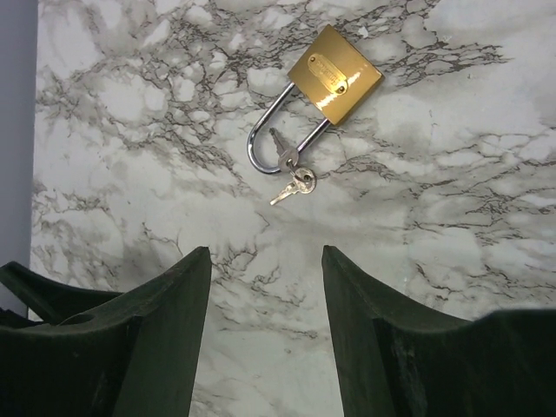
i need the depth for the point at column 338, row 309 approx. 112 mm
i need the depth for the point at column 345, row 366 approx. 103 mm
i need the depth for the point at column 527, row 129 approx. 191 mm
i need the depth for the point at column 135, row 15 approx. 355 mm
i need the depth for the point at column 366, row 237 approx. 242 mm
i need the depth for the point at column 56, row 320 approx. 231 mm
